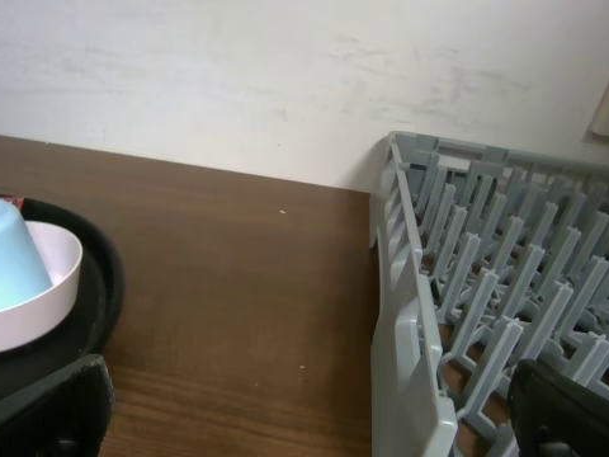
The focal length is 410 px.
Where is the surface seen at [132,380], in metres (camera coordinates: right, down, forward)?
(-0.121, 0.107, 0.288)

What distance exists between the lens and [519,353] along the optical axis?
321mm

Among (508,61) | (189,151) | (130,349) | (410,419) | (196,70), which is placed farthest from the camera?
(189,151)

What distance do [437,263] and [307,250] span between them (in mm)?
139

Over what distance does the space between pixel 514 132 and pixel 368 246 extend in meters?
0.270

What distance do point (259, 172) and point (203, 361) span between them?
362mm

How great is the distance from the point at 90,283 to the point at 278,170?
0.325 m

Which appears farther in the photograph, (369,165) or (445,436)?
(369,165)

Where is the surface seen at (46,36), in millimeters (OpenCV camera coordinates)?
(-354, -264, 558)

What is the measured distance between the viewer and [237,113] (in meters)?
0.583

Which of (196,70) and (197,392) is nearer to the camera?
(197,392)

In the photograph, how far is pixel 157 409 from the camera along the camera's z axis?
271mm

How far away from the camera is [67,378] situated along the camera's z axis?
7.9 centimetres

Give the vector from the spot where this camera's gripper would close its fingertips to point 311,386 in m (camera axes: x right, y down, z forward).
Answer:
(0.005, 0.082, 0.209)

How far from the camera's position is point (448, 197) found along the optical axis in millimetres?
504

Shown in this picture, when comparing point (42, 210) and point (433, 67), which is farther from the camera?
point (433, 67)

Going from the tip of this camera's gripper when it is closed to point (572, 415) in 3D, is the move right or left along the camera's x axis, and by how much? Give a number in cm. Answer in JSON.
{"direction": "right", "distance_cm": 4.8}

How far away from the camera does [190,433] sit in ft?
0.852

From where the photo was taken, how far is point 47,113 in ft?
1.999

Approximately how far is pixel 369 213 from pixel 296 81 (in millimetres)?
205

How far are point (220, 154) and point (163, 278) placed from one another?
27.6 cm

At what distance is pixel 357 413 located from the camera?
0.950 ft

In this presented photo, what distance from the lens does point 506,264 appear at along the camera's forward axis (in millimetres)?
406

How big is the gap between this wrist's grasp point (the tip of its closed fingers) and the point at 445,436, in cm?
11.4

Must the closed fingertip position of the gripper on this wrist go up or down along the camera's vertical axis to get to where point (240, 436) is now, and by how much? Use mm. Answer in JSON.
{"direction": "down", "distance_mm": 99}

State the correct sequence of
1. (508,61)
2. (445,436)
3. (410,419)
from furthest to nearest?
(508,61), (410,419), (445,436)

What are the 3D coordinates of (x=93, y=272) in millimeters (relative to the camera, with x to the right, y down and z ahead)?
(-192, 40, 373)
